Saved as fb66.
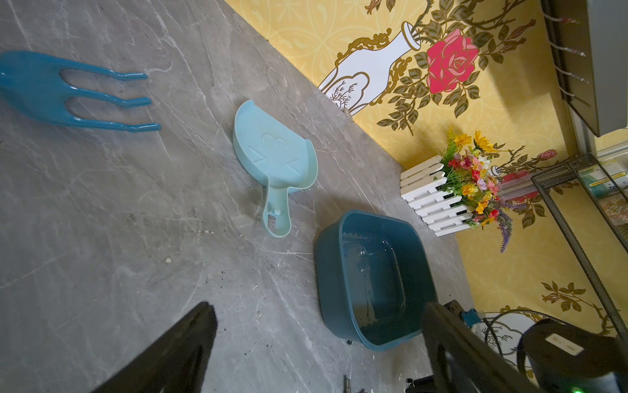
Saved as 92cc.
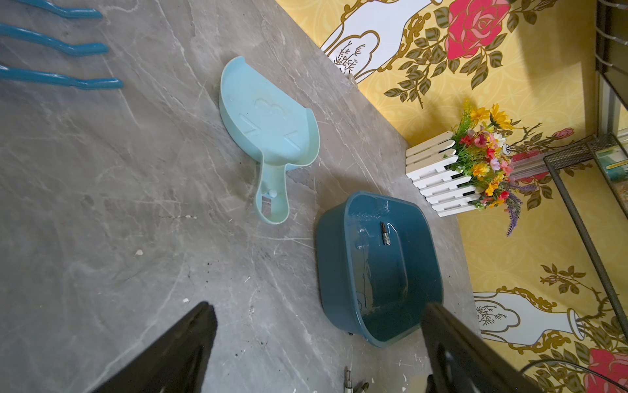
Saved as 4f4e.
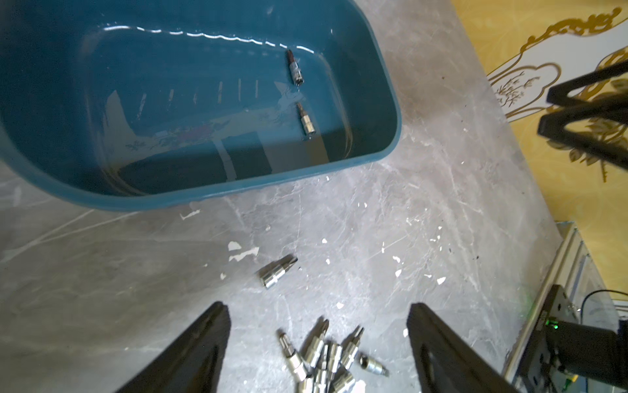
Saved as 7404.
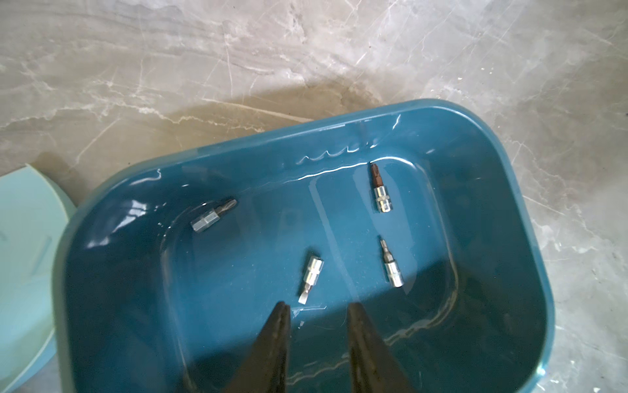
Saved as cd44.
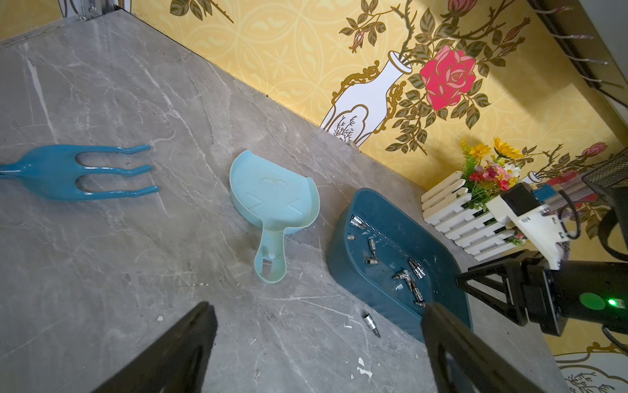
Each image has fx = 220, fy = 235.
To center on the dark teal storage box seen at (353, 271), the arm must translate right.
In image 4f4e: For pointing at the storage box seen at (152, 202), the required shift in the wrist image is up.
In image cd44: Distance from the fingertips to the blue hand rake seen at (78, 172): 0.29 meters.
